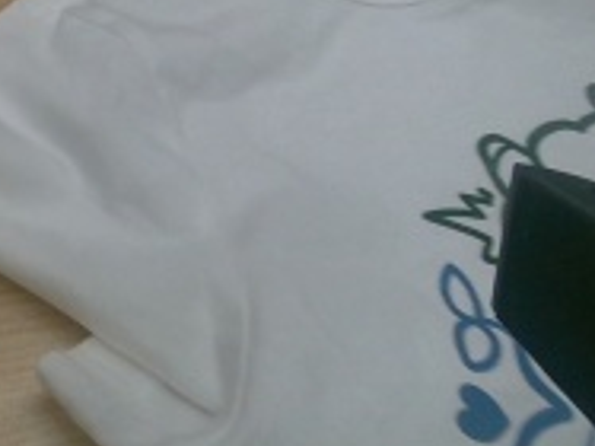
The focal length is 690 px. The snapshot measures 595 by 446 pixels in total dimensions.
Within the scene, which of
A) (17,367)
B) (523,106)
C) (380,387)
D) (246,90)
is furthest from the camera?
(523,106)

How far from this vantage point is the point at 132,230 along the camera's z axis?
0.180 meters

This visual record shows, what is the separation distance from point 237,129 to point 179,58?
3.0 cm

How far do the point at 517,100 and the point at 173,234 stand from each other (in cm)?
13.1

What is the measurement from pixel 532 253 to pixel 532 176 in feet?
0.033

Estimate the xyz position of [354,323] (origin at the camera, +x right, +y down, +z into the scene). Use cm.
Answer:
(1.4, 2.6, 18.8)

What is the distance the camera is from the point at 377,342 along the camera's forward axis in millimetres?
188

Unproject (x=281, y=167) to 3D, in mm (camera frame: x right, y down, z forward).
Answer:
(-5, -16, 205)

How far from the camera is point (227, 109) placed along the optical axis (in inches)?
8.21

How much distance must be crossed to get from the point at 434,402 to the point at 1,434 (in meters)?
0.105

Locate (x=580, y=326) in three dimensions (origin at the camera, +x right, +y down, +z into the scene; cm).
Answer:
(3.3, 1.2, 9.2)

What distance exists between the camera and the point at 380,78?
23.3cm

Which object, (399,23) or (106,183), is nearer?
(106,183)

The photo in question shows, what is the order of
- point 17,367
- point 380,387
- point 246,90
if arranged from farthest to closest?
point 246,90, point 380,387, point 17,367

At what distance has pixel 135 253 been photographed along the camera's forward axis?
17.8 centimetres

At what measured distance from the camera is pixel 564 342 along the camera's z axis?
0.313 feet

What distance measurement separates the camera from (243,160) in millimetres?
202

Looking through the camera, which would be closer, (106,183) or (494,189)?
(106,183)

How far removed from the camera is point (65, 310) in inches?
6.49

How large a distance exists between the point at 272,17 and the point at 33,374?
140 millimetres

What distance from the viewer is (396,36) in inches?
9.64

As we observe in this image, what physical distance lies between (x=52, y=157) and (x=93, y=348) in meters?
0.055

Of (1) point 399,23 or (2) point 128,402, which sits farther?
(1) point 399,23
